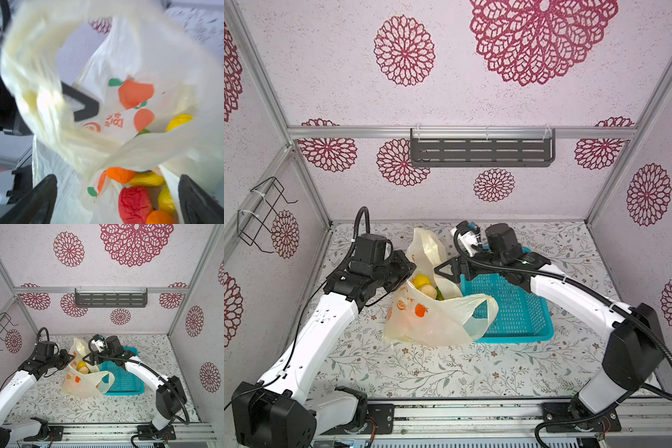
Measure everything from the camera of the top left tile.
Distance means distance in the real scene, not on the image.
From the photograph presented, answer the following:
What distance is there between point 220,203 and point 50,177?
298mm

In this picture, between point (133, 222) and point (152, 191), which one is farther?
point (152, 191)

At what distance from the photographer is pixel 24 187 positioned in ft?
1.18

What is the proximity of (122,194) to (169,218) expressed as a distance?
0.10 metres

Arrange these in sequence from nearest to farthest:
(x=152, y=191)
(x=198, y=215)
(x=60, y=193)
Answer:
(x=198, y=215) < (x=60, y=193) < (x=152, y=191)

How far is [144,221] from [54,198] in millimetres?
226

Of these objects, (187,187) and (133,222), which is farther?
(133,222)

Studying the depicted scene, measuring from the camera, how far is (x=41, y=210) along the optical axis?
83 millimetres

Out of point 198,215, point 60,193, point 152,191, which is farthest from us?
point 152,191

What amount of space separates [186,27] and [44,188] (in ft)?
1.87

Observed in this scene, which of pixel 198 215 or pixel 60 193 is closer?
pixel 198 215

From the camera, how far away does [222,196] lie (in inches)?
9.56

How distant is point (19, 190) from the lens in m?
0.35

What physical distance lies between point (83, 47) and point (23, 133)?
0.51m

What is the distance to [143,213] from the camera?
10.12 inches

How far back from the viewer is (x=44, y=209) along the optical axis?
0.09 meters

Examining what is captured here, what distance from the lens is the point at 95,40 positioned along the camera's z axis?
566 millimetres

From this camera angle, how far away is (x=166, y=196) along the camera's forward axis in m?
0.25

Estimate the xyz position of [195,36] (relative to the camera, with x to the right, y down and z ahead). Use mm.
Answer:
(266, -226, 414)

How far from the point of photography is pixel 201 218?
0.07 m

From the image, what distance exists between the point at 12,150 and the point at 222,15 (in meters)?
0.98

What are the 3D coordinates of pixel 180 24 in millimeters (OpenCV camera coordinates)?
(250, -303, 475)

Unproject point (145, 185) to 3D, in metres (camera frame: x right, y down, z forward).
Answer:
(0.072, 0.149, 0.301)
